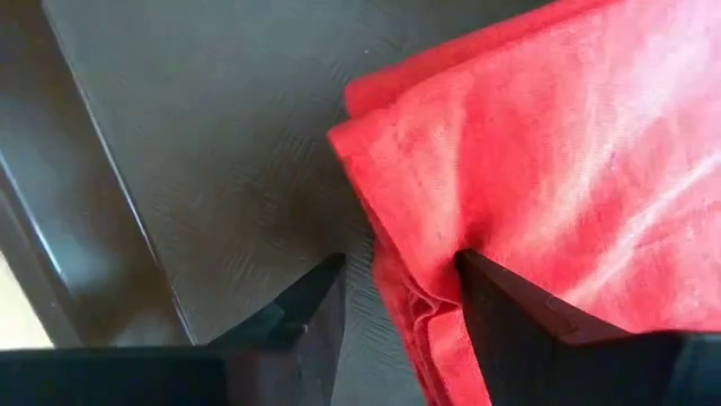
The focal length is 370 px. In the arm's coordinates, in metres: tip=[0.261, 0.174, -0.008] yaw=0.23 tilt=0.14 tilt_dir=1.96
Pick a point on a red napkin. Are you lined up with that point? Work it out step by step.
Red napkin: at (526, 144)
Spot straight below the gripper: (402, 265)
Offset right in the picture ≈ 0.029 m
Offset up in the picture ≈ 0.036 m
Picture right, in the arm's axes = (cos(yaw), sin(yaw)) = (cos(0.23), sin(0.23)) = (0.974, 0.228)
Picture up, in the arm's axes = (-sin(yaw), cos(yaw)) = (-0.228, 0.974)
Move = offset right · picture right + offset up · picture up = 0.029 · (0.974, 0.228) + 0.036 · (-0.228, 0.974) = (0.020, 0.042) m
Goal = tip + move = (0.261, 0.174) + (0.020, 0.042) = (0.281, 0.216) m
Distance to move = √(0.020² + 0.042²) = 0.047 m
Lined up (within 0.02 m)? 0.047 ≥ 0.02, so no
